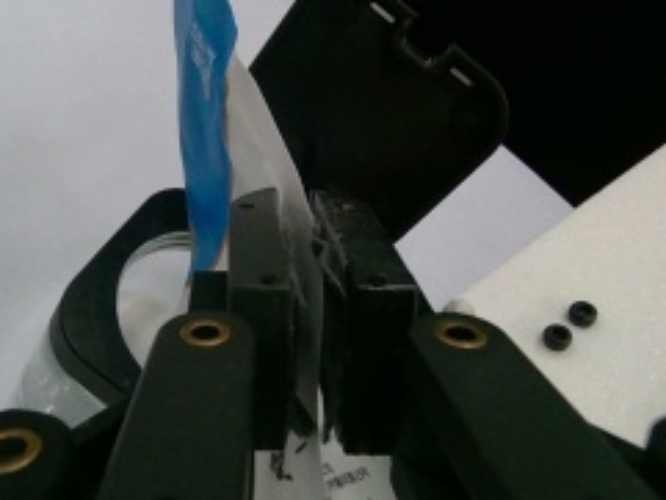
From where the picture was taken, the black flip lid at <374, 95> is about 182 mm away.
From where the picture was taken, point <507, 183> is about 476 mm away.
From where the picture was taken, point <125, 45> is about 330 mm away.
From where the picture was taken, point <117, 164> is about 287 mm away.
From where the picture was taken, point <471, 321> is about 83 mm away.
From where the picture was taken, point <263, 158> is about 118 mm away.
